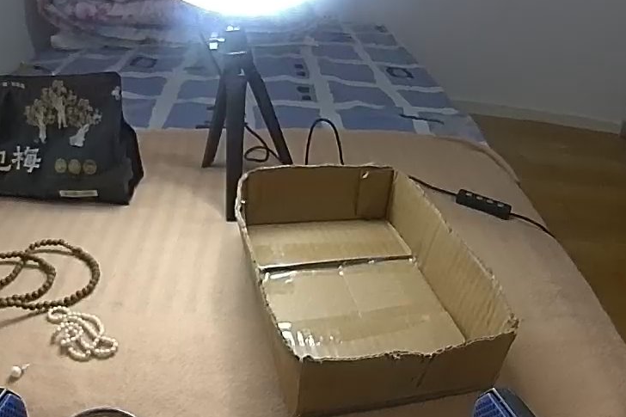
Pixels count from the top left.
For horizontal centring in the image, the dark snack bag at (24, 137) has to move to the right.
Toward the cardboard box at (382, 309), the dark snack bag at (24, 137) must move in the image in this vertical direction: down.
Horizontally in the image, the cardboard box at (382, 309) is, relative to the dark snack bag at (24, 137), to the right.
